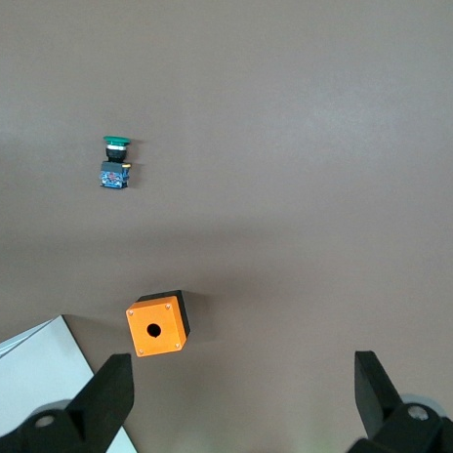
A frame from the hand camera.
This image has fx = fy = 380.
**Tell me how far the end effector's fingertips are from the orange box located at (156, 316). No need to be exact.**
About 0.45 meters straight-line.

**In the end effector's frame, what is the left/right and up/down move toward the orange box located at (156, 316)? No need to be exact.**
It's 0.16 meters to the left and 0.13 meters down.

